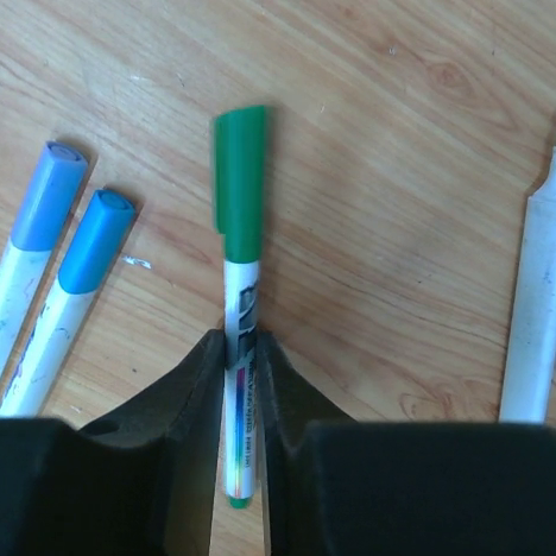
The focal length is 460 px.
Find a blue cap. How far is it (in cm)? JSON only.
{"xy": [62, 166], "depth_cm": 12.2}
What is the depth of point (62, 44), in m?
0.119
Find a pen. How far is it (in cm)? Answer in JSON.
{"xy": [238, 130], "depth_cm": 11.6}
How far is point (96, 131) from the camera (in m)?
0.127
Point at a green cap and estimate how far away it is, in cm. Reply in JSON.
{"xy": [238, 166], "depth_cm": 11.9}
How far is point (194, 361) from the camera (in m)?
0.113
